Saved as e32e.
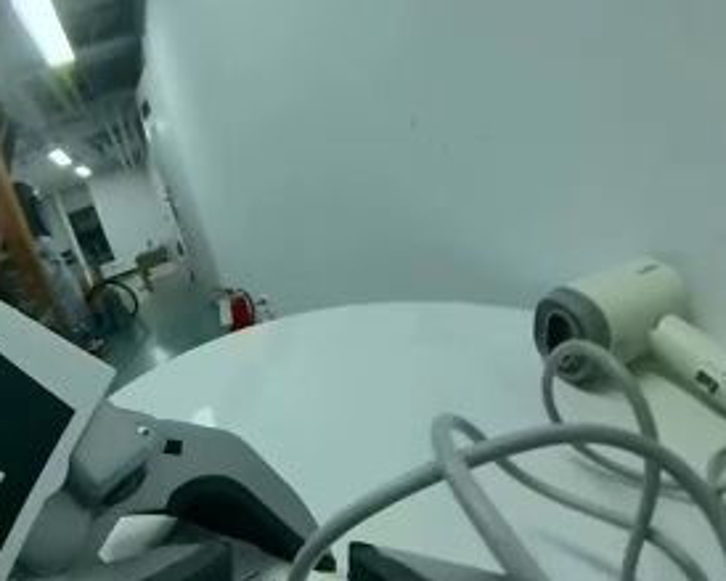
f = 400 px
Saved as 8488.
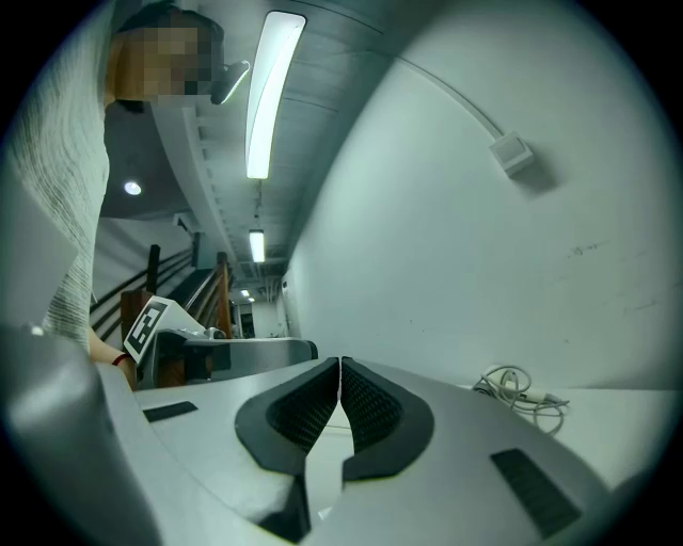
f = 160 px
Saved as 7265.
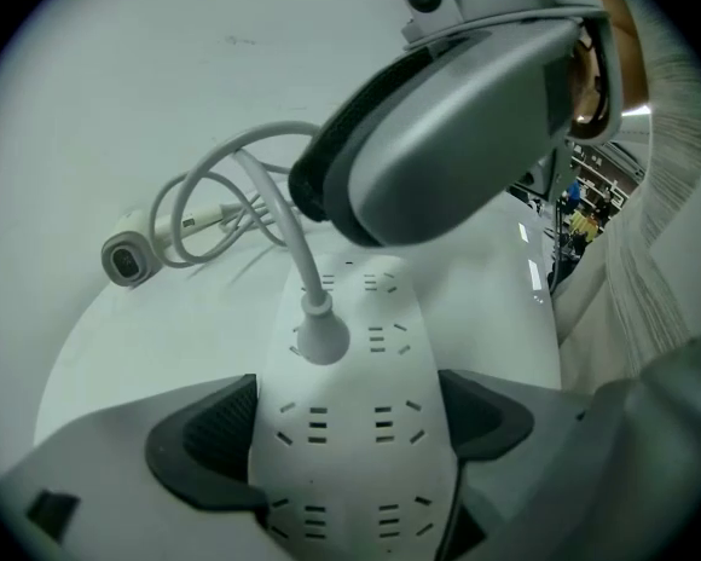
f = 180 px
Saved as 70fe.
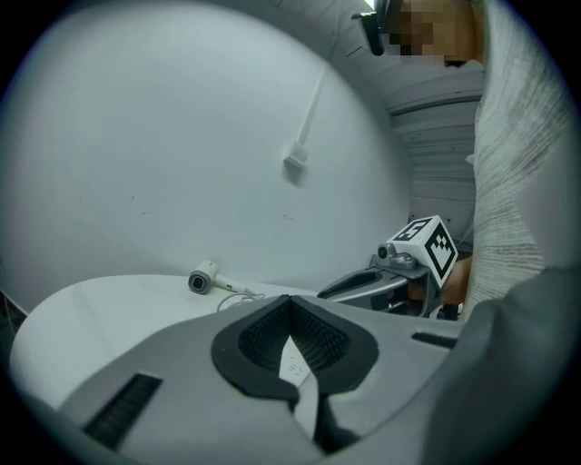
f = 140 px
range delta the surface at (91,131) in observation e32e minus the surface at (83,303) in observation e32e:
0.6 m
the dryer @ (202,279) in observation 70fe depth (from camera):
0.4 m
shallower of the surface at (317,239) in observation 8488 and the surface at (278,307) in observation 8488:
the surface at (317,239) in observation 8488
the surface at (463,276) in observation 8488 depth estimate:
0.4 m
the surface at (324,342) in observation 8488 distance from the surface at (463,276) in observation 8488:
1.4 m
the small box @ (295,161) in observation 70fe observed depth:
0.5 m
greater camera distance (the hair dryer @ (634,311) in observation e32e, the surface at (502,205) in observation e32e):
the surface at (502,205) in observation e32e
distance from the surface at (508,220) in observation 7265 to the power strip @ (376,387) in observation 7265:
0.4 m
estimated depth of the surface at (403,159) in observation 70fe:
1.3 m
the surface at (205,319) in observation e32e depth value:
2.8 m
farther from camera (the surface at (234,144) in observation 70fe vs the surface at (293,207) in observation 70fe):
the surface at (293,207) in observation 70fe
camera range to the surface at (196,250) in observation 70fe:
0.4 m
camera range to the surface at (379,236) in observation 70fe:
1.2 m
